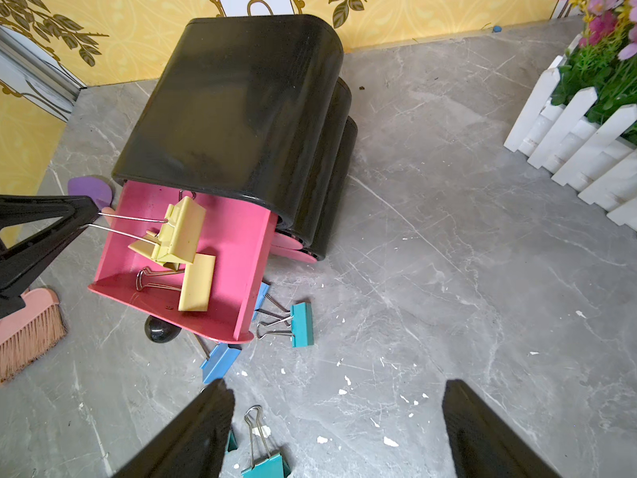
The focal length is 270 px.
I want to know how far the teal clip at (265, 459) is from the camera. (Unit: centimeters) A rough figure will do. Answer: 32 cm
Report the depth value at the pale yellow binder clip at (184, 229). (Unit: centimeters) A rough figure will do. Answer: 24 cm
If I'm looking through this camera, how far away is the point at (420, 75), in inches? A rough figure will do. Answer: 18 in
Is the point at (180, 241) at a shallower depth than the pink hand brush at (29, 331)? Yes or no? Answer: yes
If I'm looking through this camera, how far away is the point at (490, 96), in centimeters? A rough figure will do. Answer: 40 cm
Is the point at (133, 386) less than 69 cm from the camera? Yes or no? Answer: yes
